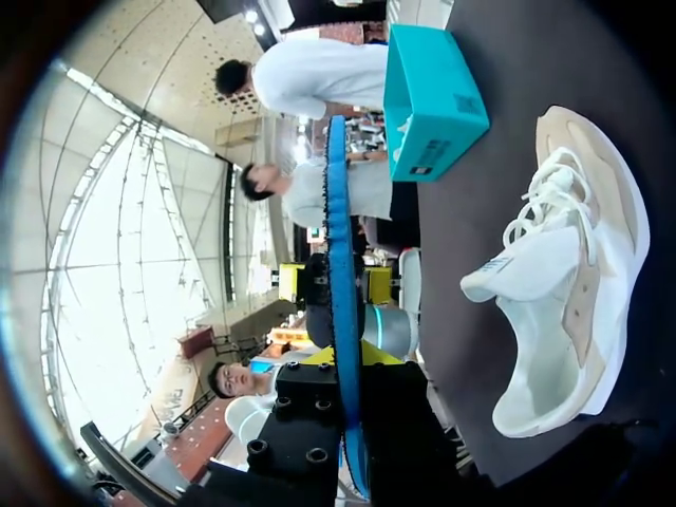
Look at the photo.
Find the distance between the surface at <180, 223> and the camera. I need it in m.
4.19 metres

Roughly how far is the surface at <217, 320> from the surface at <264, 329> in the actual scene (m)?
1.80 metres

Estimate how far the surface at <180, 223> lies from the surface at <187, 312> in the physical scene. I need it in m.
2.22 metres

Would you say the surface at <448, 229> sits under 0.2 metres away from the camera?
no

When you look at this photo, can you tell me which of the two, the surface at <264, 329> or the surface at <187, 312>, is positioned farther away from the camera that took it?
the surface at <264, 329>

How far is it from the surface at <451, 166> over to the surface at <448, 229> (m)?
0.17 metres

